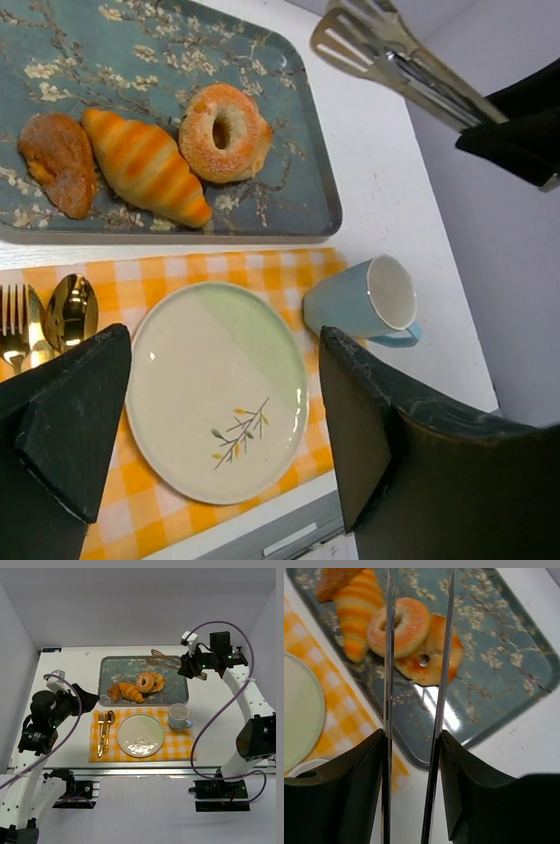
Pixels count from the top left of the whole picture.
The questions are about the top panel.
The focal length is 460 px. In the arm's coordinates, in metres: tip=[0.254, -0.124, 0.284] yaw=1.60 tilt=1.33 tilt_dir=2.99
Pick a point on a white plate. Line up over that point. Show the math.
White plate: at (219, 391)
Spot straight below the gripper: (27, 410)
Gap right in the picture ≈ 0.171 m
Gap up in the picture ≈ 0.030 m
Picture right, in the arm's axes = (cos(yaw), sin(yaw)) = (cos(1.60), sin(1.60)) = (-0.029, 1.000)
Picture up, in the arm's axes = (-sin(yaw), cos(yaw)) = (-1.000, -0.029)
Move = gap right × picture right + gap up × picture up = 0.171 × (-0.029, 1.000) + 0.030 × (-1.000, -0.029) = (-0.035, 0.170) m
New position = tip + move = (0.254, -0.124) + (-0.035, 0.170) = (0.219, 0.046) m
Length of the move = √((-0.035)² + 0.170²) = 0.174 m
Lined up to begin with (within 0.02 m)? 0.174 ≥ 0.02, so no
